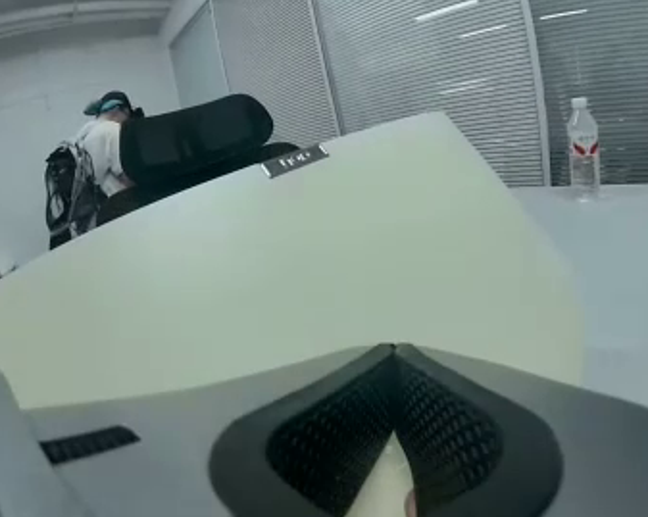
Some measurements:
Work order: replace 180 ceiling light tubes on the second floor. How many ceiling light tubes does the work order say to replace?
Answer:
The work order says to replace 180 ceiling light tubes.
Estimate the extra distance from the camera to point (614,70) compared with the bottle seen at (585,145). (in centimetres)
Answer:
12.8
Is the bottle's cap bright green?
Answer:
No, the cap is white.
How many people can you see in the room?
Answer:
One person
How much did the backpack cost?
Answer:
I can't tell the backpack's price from what I see.
